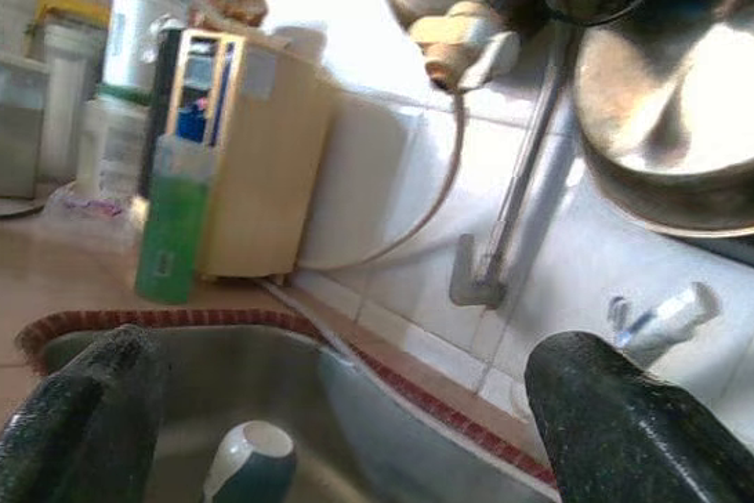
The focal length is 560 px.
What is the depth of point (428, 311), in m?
0.64
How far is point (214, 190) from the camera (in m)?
0.62
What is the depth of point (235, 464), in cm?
50.7
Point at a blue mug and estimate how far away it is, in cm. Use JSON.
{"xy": [250, 476], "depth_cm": 50.3}
